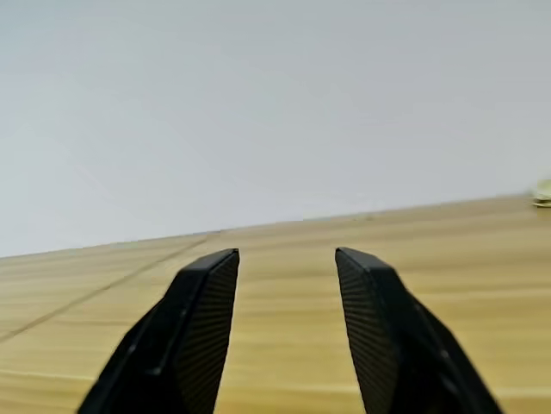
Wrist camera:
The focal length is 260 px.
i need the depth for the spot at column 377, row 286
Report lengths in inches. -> 2.6 inches
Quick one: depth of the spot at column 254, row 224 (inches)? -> 24.1 inches
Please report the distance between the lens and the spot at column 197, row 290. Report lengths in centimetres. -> 6.6 centimetres
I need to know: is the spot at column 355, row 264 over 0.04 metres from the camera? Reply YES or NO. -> YES
